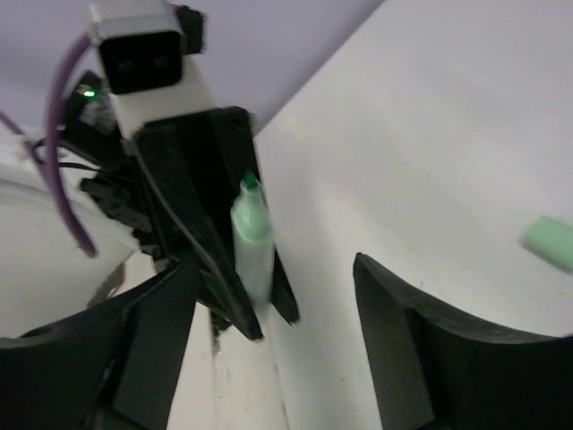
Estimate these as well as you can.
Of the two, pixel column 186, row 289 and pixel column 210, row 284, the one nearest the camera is pixel column 186, row 289.
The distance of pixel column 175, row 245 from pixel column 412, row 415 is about 174 millimeters.
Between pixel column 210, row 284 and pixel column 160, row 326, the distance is 98 millimeters.
